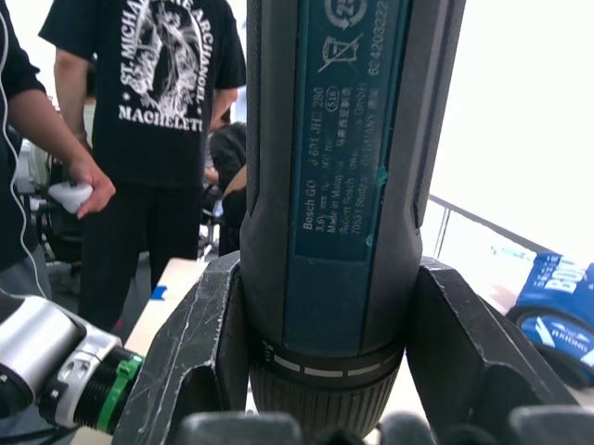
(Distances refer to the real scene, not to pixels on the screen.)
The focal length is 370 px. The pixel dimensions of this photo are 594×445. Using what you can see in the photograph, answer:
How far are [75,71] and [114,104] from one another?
0.345 ft

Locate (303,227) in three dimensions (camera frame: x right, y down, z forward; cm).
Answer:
(0.1, 0.1, 6.3)

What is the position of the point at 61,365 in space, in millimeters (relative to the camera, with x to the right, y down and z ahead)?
(-169, 103, 259)

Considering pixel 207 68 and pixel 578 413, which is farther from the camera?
pixel 207 68

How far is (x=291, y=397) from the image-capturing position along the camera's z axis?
3.08 inches

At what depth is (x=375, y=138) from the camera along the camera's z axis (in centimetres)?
5.9

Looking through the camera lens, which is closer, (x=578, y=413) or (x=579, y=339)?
(x=578, y=413)

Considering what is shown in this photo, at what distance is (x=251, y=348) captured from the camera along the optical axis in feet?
0.26

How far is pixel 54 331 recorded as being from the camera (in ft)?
0.86

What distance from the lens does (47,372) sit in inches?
9.90

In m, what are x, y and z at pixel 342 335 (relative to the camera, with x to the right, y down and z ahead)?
(0.008, 0.022, 0.070)

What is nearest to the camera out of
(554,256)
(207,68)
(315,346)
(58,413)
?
(315,346)

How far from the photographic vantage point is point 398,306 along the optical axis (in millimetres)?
72

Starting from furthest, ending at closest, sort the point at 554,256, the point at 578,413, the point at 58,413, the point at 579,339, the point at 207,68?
the point at 207,68
the point at 554,256
the point at 579,339
the point at 58,413
the point at 578,413

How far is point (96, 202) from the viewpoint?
0.71 meters

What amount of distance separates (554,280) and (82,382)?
65.0 cm

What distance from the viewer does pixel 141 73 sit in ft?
2.97

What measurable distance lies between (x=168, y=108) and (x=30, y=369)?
0.83 metres

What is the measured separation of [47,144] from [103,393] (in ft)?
2.18

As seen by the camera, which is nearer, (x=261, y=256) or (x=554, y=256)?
(x=261, y=256)

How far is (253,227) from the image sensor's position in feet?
0.22

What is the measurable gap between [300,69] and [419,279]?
0.156 feet

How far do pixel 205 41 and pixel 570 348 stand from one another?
982mm
